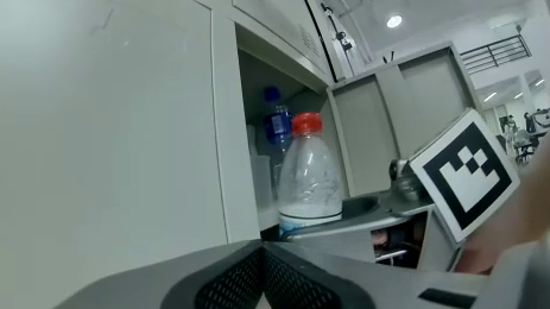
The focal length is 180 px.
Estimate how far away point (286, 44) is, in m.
0.251
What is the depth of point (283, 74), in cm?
33.9
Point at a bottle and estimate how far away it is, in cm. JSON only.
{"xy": [309, 197], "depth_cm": 15.8}
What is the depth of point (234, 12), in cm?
17.6
